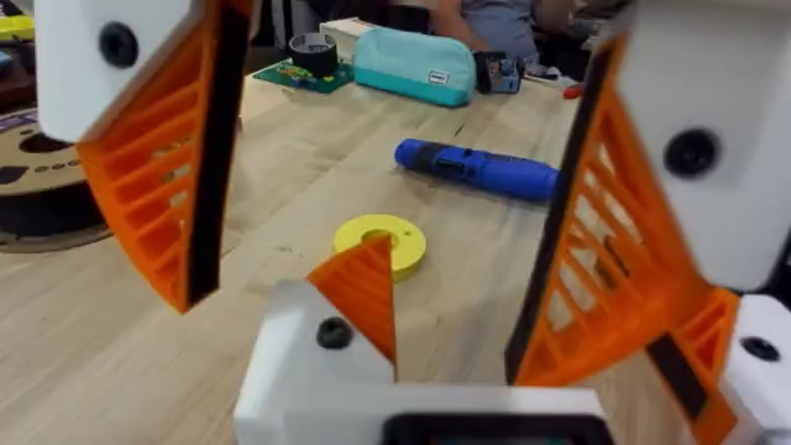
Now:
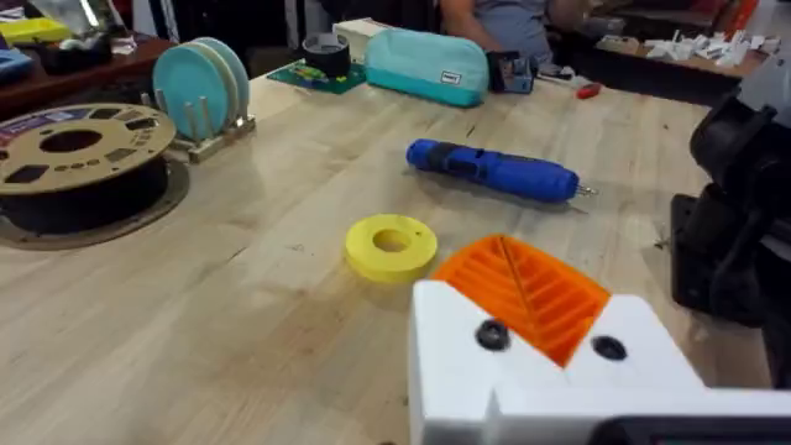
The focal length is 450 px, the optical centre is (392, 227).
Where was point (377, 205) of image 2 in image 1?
[365, 205]
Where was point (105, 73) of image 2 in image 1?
hidden
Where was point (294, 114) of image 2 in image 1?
[281, 114]
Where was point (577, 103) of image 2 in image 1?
[563, 103]
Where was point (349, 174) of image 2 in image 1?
[337, 174]
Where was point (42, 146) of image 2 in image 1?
[22, 146]
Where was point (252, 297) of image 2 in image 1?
[240, 298]
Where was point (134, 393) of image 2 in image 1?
[118, 398]
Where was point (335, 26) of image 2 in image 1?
[322, 26]
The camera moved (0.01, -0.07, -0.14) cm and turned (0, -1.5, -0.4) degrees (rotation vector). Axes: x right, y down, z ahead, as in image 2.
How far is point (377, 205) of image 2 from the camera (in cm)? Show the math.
In image 1: (365, 205)
Lens distortion: small
Corrected for the turn = (365, 205) rotated by (0, 1.5, 0.4) degrees = (377, 205)
Disparity in x = 377 - 377 = 0 px, too small to triangulate
Depth by eye ≈ 51.0 cm
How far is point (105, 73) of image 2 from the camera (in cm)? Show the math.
In image 1: hidden, so can't triangulate
Depth by eye ≈ 112.4 cm
